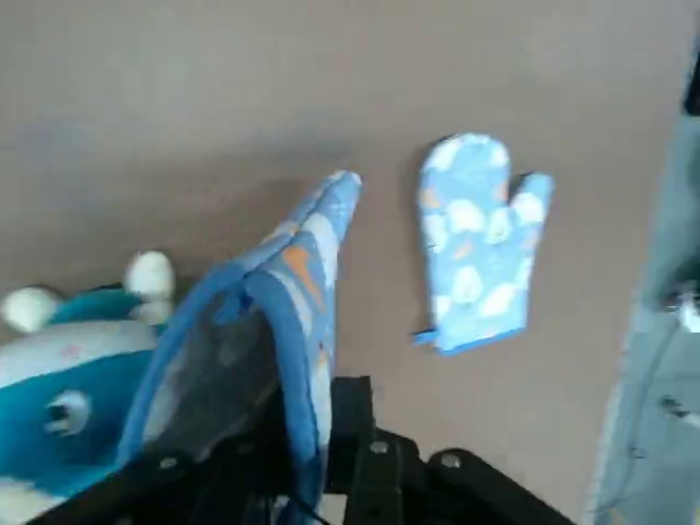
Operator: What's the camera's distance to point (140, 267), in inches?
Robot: 14.6 inches
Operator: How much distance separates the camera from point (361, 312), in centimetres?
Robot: 48.9 centimetres
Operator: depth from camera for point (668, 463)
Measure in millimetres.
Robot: 2368 millimetres
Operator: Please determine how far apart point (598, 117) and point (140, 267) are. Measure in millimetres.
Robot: 534 millimetres
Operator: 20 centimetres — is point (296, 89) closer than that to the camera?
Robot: nope
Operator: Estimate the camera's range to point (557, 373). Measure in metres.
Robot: 0.629 metres
